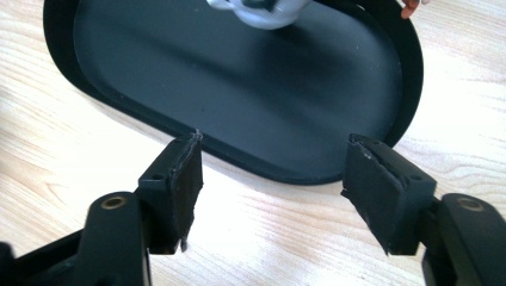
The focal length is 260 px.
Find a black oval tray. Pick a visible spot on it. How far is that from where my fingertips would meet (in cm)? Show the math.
Where the fingertips would meet: pixel (272, 162), depth: about 11.2 cm
Black oval tray: pixel (292, 86), depth: about 20.4 cm
Forward = object depth - fingertip depth = 20.4 - 11.2 = 9.2 cm
Right of the fingertips: about 2.3 cm
Down from the fingertips: about -5.3 cm
Total distance = sqrt(forward^2 + right^2 + down^2) = sqrt(9.2^2 + 2.3^2 + (-5.3)^2) = 10.9 cm
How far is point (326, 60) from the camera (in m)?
0.201
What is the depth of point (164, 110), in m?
0.219
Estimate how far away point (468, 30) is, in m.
0.190
